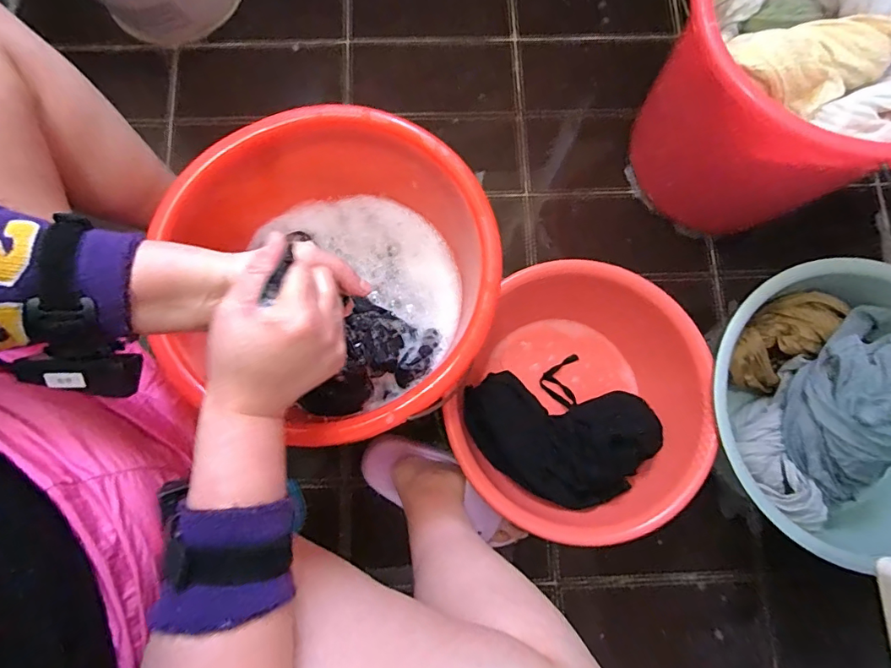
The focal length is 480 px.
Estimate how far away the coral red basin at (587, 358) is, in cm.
66.7
